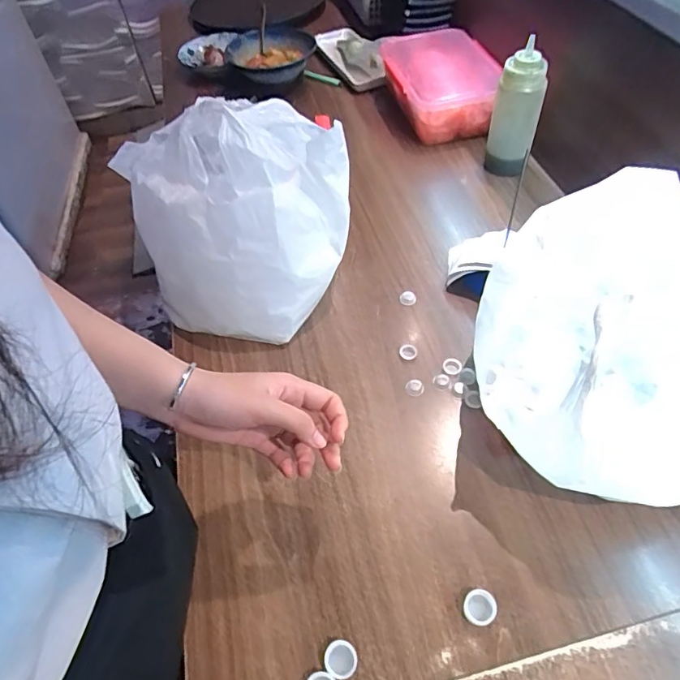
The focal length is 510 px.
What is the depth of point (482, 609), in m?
0.422
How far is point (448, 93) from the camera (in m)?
0.871
